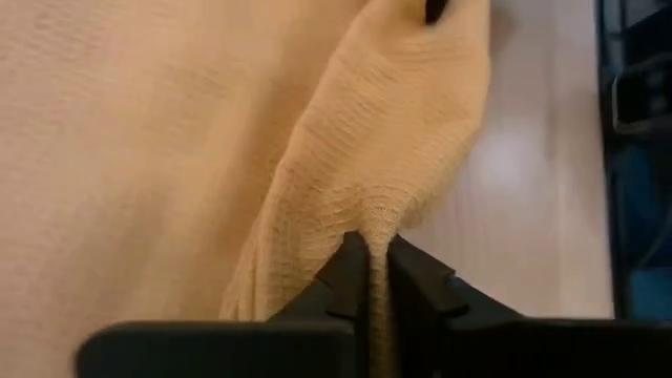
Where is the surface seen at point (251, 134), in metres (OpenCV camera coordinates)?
(-0.033, -0.023, 0.130)

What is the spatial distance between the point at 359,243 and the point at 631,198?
23.6 cm

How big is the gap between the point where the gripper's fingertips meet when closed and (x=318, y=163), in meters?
0.04

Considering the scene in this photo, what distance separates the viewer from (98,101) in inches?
4.46

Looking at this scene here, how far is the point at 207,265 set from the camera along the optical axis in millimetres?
116

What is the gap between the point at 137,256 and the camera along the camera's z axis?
0.11 meters

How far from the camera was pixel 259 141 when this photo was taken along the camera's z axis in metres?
0.13

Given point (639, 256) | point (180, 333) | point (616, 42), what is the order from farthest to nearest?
point (616, 42)
point (639, 256)
point (180, 333)

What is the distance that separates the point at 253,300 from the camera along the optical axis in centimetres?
11.2

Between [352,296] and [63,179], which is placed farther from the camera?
[63,179]

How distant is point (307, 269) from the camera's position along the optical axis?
115 mm

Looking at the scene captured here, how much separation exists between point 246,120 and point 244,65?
0.02 m

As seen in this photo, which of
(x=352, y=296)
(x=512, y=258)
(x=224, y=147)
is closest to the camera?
(x=352, y=296)

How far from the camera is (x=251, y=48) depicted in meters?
0.14

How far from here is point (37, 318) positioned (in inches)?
3.76

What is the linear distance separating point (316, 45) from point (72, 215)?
110mm

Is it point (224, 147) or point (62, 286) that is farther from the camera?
point (224, 147)

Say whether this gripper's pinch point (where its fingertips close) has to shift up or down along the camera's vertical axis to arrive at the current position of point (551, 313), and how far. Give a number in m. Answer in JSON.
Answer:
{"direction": "down", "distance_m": 0.047}

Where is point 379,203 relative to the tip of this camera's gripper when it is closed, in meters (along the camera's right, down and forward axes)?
(0.003, -0.016, 0.001)

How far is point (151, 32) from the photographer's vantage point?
123 mm

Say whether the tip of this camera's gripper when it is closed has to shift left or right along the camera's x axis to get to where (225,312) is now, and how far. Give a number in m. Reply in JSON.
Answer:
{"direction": "left", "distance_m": 0.048}

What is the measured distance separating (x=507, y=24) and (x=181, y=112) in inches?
8.40

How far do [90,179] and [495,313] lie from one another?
11.9 cm

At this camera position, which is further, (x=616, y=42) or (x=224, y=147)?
(x=616, y=42)

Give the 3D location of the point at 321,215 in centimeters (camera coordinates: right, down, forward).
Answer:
(-0.6, 0.8, 11.9)

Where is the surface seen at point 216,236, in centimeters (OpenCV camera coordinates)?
(-4.2, 1.5, 11.9)
